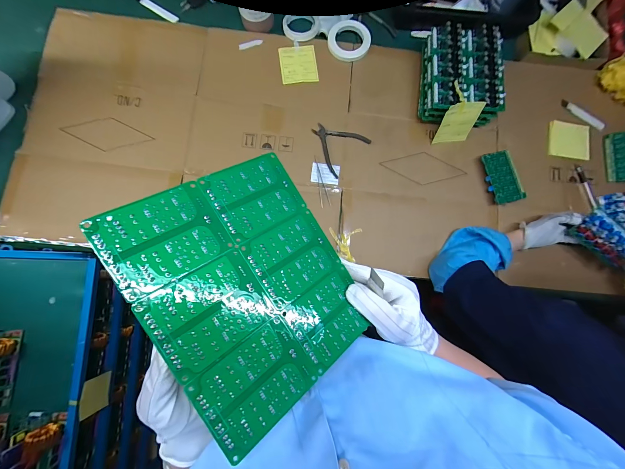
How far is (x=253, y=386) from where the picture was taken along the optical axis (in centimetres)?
21.3

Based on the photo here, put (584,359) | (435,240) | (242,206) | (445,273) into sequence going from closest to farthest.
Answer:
(242,206), (584,359), (445,273), (435,240)

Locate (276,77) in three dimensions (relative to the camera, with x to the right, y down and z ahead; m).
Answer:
(-0.093, -0.407, 0.686)

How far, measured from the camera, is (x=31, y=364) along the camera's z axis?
70.9 cm

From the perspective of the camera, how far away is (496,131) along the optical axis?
0.687m

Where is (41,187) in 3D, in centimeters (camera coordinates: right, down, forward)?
(-63.8, -11.1, 62.1)

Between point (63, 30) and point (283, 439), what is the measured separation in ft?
3.347

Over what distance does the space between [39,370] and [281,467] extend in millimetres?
889

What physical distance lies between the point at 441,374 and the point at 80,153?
0.853 m

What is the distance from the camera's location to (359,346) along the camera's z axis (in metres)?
0.293

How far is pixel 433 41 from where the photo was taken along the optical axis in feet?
2.057

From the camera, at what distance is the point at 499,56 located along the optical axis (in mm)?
613

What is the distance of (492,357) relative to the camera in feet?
1.616

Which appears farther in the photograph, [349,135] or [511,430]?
[349,135]

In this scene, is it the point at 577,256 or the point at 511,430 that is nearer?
the point at 511,430

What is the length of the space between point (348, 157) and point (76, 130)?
673 mm

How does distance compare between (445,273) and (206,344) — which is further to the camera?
(445,273)

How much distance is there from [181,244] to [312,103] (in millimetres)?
589

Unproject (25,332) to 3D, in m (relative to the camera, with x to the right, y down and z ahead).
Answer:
(-0.768, 0.262, 0.707)

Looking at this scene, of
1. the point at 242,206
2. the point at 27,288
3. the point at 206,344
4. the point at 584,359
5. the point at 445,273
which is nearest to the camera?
the point at 206,344

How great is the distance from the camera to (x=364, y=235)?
25.55 inches

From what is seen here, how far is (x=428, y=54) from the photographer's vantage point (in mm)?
654

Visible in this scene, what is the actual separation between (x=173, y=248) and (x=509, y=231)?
76.1 centimetres
